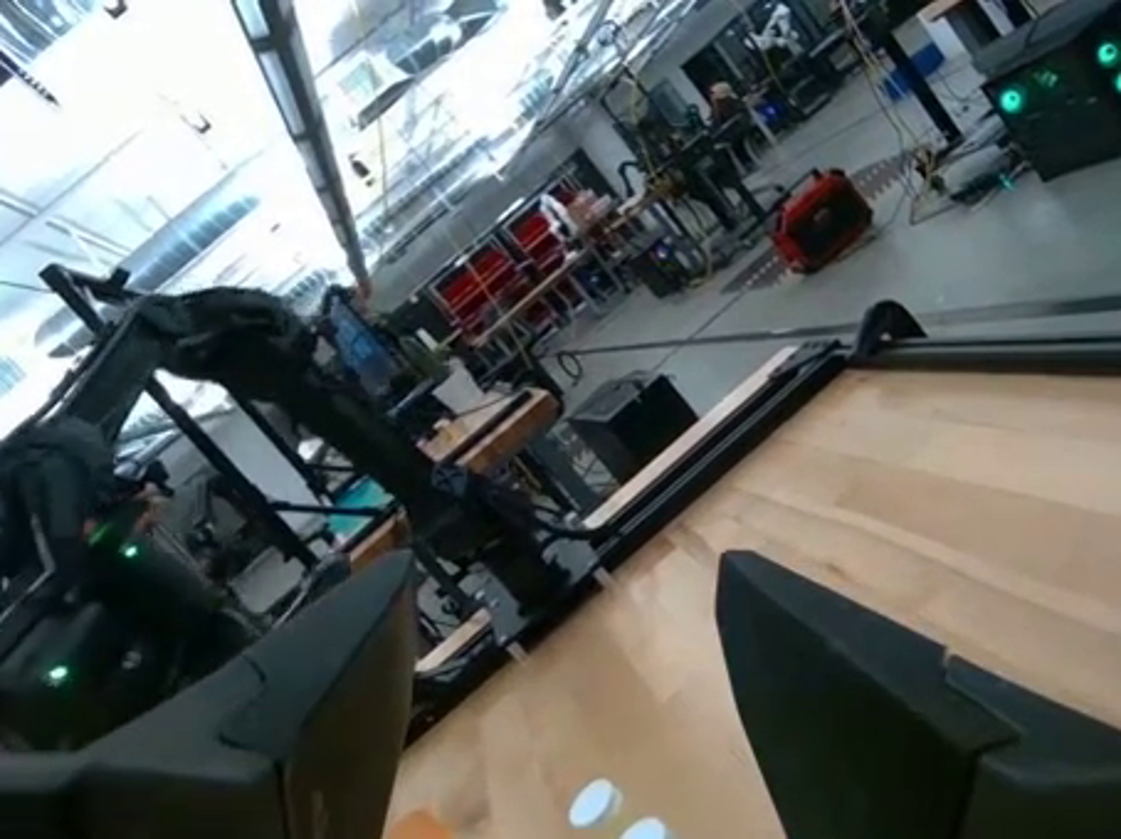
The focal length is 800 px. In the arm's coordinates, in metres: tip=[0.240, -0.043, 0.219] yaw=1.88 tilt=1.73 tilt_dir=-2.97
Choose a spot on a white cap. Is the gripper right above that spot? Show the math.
White cap: pixel (598, 800)
Spot straight below the gripper: below the picture
Offset right in the picture ≈ -0.099 m
Offset up in the picture ≈ 0.249 m
Picture right, in the arm's axes = (cos(yaw), sin(yaw)) = (cos(1.88), sin(1.88)) = (-0.304, 0.953)
Picture up, in the arm's axes = (-sin(yaw), cos(yaw)) = (-0.953, -0.304)
Move = offset right · picture right + offset up · picture up = -0.099 · (-0.304, 0.953) + 0.249 · (-0.953, -0.304) = (-0.207, -0.170) m
New position = tip + move = (0.240, -0.043) + (-0.207, -0.170) = (0.033, -0.213) m
Distance to move = √((-0.207)² + (-0.170)²) = 0.268 m
Lined up (within 0.02 m)? 0.268 ≥ 0.02, so no
